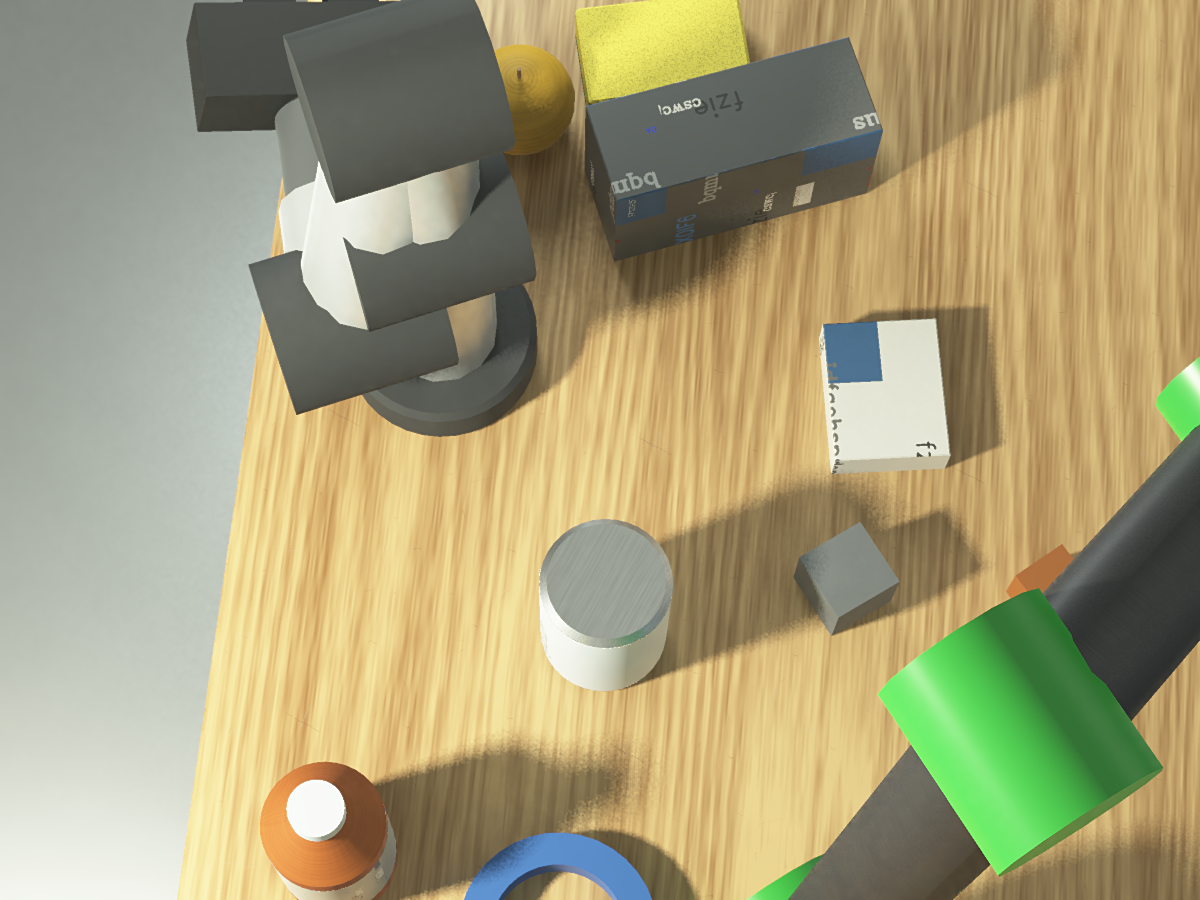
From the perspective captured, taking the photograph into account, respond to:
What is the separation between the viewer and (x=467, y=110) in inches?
50.33

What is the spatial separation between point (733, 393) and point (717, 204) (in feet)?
0.378

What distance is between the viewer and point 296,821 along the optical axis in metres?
1.336

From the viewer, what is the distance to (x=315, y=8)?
4.877ft

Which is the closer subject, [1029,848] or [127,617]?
[1029,848]

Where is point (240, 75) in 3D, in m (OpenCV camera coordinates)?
(-0.204, -0.212, 1.458)

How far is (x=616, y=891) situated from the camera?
1.446m

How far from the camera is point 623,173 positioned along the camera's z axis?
1.515 metres

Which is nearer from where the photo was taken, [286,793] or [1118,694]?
[1118,694]

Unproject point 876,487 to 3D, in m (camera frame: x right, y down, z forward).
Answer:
(0.167, 0.023, 1.550)

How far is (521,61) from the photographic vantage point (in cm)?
157.1

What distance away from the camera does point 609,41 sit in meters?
1.608

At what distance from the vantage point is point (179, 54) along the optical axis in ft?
8.099

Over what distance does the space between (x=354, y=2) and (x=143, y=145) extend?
987mm

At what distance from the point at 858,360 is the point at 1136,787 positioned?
636mm

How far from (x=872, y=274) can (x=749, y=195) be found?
9.7 cm

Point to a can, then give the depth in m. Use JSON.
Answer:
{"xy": [605, 604], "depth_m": 1.411}

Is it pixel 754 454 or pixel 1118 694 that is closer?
pixel 1118 694

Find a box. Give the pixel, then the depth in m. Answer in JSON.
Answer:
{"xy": [731, 148], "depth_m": 1.521}
